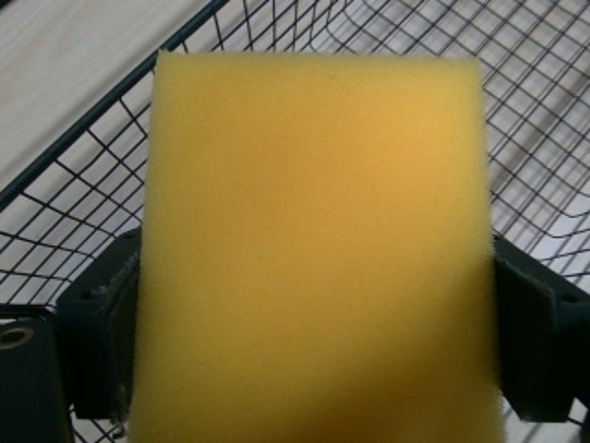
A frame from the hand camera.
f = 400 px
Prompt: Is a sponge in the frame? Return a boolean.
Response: true

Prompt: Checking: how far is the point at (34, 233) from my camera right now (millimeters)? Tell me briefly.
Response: 172 mm.

